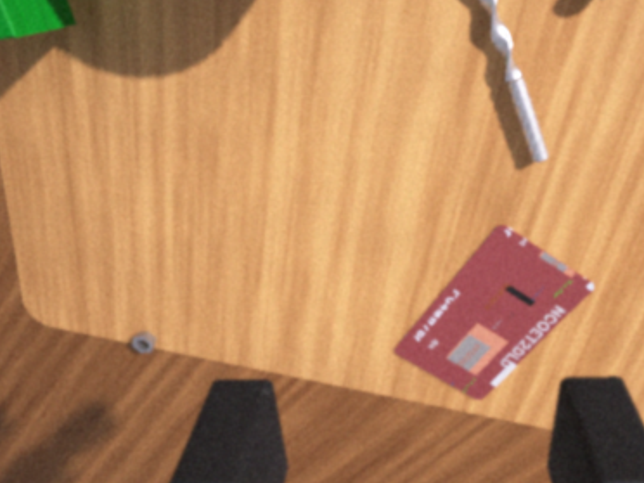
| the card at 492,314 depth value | 25.9 centimeters |
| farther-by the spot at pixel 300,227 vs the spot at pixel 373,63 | 3.8 centimeters |
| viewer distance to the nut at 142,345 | 30.6 centimeters |
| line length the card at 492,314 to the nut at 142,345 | 17.7 centimeters |
